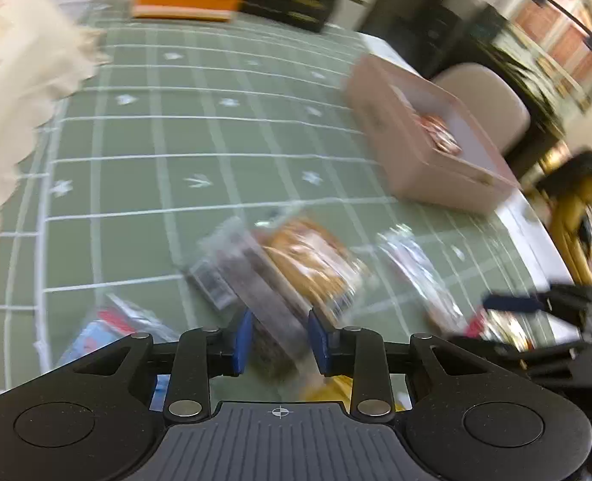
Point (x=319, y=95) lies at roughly 0.356 metres from the camera.
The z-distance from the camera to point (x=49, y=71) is 0.179 metres.
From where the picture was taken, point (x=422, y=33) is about 1.868 metres away.
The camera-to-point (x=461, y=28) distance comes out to 1.710 metres.
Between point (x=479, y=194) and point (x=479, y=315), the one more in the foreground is point (x=479, y=315).
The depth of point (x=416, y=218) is 0.300 metres.
